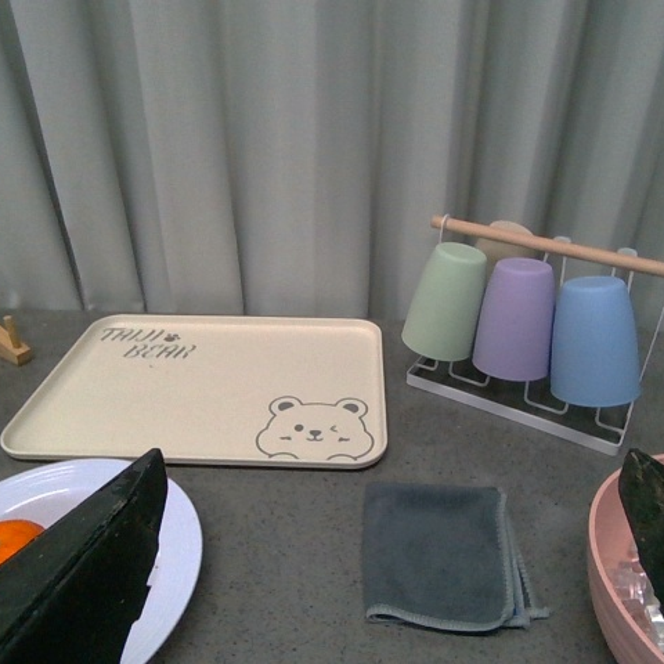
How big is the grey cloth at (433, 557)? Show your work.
True size ≈ 12.2 cm
Endpoints: (363, 557), (520, 557)
Size in pixels = 520 - 363 = 157 px
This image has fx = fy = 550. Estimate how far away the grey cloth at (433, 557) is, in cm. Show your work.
Depth = focal length × true size / size in pixels = 550 × 12.2 / 157 = 42.7 cm
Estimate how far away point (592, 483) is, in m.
0.505
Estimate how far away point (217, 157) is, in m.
0.669
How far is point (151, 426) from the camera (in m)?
0.573
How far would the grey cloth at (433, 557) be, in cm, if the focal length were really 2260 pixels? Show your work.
Depth = focal length × true size / size in pixels = 2260 × 12.2 / 157 = 175.6 cm
